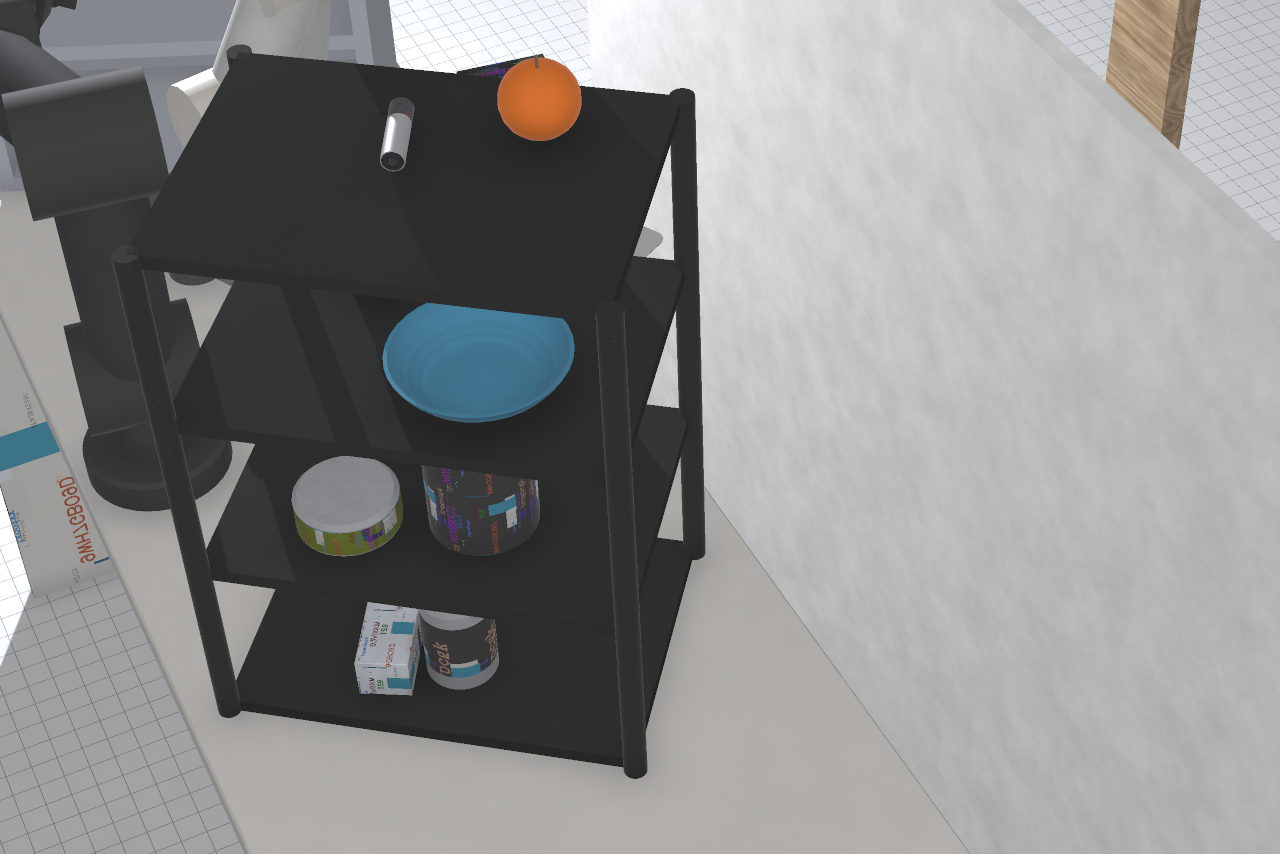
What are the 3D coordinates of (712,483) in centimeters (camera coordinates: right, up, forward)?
(9.4, -7.3, 319.3)

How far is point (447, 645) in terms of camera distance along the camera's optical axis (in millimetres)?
2002

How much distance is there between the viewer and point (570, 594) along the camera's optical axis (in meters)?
1.896

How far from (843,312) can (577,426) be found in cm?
85.9

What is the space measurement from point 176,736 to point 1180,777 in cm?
146.7

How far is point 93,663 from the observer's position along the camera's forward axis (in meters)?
3.316

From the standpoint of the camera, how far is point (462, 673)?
2.025 meters

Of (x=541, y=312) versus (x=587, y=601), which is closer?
(x=541, y=312)

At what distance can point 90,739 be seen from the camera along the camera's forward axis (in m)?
3.221

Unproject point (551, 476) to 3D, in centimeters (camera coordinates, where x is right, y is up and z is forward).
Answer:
(-6.4, -3.6, 177.3)

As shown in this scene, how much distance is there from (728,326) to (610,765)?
1039 mm

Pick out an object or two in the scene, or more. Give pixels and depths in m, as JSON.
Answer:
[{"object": "can", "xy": [347, 505], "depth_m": 1.925}, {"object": "battery", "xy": [397, 134], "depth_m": 1.769}]

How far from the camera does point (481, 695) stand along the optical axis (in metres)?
2.034

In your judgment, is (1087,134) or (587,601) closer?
(587,601)

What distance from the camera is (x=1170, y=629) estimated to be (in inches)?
85.51

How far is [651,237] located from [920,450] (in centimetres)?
35.8

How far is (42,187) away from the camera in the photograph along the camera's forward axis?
1.885 metres
